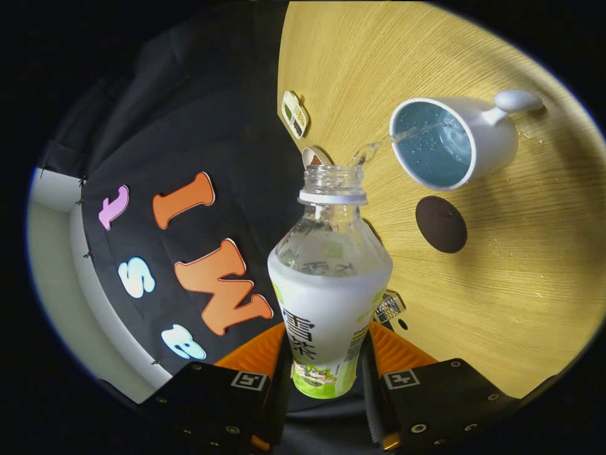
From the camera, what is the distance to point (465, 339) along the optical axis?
1.004ft

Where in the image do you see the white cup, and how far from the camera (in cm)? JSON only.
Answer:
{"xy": [454, 142], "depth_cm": 17.3}

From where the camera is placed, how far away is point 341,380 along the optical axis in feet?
0.368

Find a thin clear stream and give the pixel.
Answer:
(397, 136)

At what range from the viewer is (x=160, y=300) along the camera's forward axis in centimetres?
69.8

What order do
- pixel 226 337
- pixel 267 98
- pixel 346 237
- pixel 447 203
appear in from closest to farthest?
pixel 346 237
pixel 447 203
pixel 226 337
pixel 267 98

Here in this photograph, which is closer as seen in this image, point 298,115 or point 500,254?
point 500,254

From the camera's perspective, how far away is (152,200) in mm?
751

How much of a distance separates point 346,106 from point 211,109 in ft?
2.724

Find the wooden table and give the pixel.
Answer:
(523, 278)

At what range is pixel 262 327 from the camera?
27.28 inches

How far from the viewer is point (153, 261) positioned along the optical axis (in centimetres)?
71.8

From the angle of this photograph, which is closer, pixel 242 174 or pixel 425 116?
pixel 425 116

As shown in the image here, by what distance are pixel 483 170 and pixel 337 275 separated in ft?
0.533

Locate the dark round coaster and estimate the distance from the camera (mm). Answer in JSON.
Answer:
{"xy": [440, 224], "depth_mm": 290}

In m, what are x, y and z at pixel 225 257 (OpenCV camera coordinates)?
(-0.292, 0.124, 0.725)

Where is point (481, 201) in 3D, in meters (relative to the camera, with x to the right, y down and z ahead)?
(0.230, -0.043, 0.192)

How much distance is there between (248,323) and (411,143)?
0.799 m

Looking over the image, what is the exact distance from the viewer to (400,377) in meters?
0.057

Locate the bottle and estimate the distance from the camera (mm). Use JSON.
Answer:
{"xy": [327, 284], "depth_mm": 75}

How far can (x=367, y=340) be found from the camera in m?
0.105

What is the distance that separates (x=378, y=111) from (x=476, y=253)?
316mm
